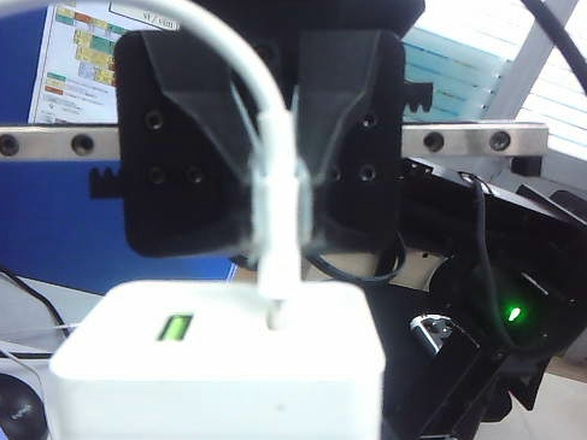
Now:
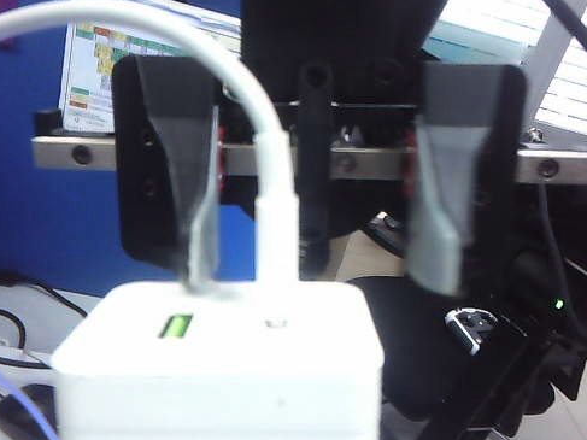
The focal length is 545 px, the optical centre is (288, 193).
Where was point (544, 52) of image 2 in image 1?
[522, 67]
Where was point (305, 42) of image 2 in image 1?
moved
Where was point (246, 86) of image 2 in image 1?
moved
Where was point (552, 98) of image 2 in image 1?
[526, 113]
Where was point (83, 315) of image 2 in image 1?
[48, 304]
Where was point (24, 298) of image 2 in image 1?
out of view
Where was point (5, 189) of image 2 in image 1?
out of view
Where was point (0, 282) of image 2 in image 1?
out of view
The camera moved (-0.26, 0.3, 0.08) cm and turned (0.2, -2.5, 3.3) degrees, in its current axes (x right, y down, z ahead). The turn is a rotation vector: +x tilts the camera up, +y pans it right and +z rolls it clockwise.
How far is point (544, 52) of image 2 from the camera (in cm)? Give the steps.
In image 1: (522, 67)
Lens distortion: small
Corrected for the turn = (522, 67) rotated by (-0.2, 2.5, -3.3) degrees = (543, 52)
Parallax in x = 543 - 544 = -1 px, too small to triangulate
Depth by eye ~ 164.4 cm
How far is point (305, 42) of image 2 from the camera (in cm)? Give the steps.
In image 1: it moved, so can't triangulate
Depth by eye ~ 18.2 cm
